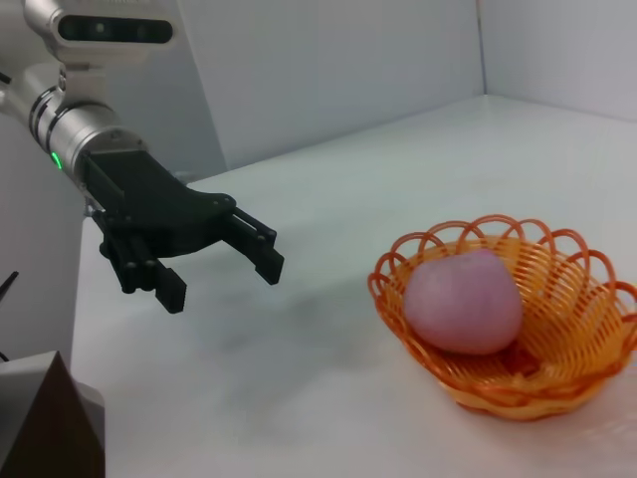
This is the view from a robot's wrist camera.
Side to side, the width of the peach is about 0.060 m.
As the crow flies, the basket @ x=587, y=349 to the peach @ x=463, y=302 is 0.065 m.
